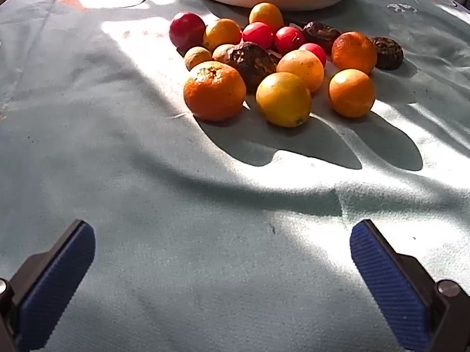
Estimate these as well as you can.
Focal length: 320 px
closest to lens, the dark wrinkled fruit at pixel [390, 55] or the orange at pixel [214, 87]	the orange
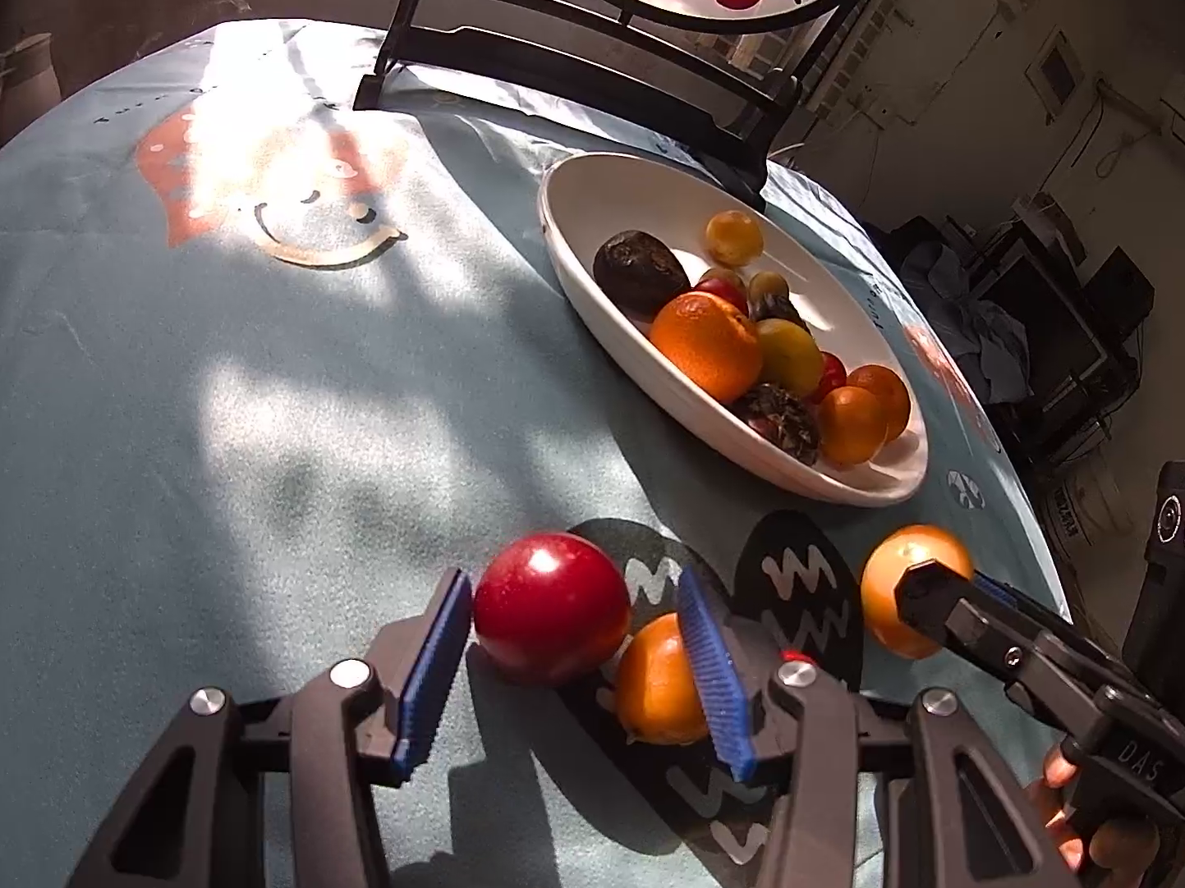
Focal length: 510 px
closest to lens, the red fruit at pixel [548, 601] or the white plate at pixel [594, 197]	the red fruit
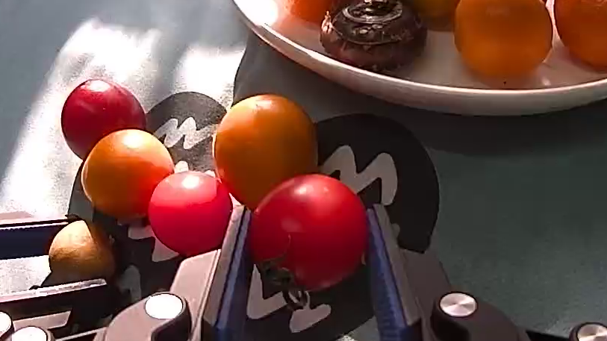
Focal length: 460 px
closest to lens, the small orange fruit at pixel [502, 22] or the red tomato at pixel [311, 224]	the red tomato
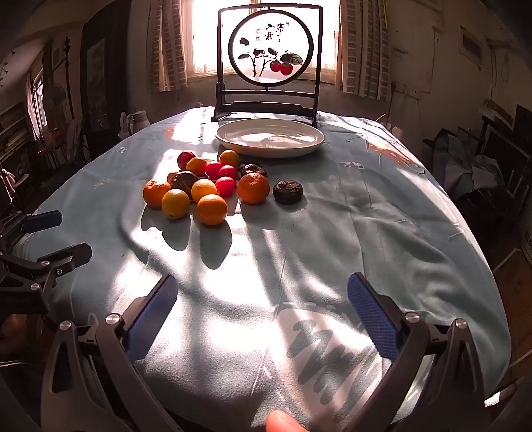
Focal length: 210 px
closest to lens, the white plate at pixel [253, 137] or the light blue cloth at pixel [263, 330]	the light blue cloth
